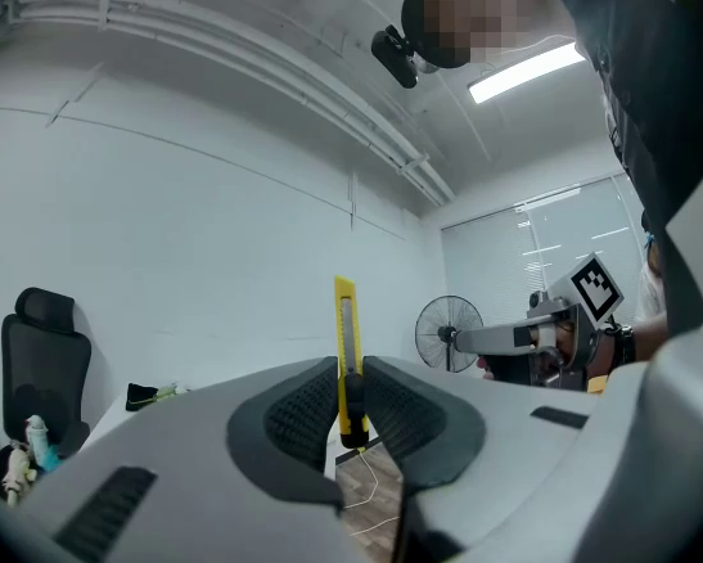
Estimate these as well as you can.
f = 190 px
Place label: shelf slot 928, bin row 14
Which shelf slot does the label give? Shelf slot 928
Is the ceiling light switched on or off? The ceiling light is switched on.
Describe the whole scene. A gripper with dark textured fingers holds a yellow utility knife in a white-walled room. A black office chair stands on the left, while a standing fan and another gripper-like device with a black-and-white square marker are on the right. A person in dark clothing is partly visible at the upper right, and pipes and a bright light run along the ceiling.
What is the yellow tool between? It is between the two dark, textured fingers of the gripper.
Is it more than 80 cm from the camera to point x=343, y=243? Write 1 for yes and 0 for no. 1
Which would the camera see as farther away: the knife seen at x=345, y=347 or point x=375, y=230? Point x=375, y=230
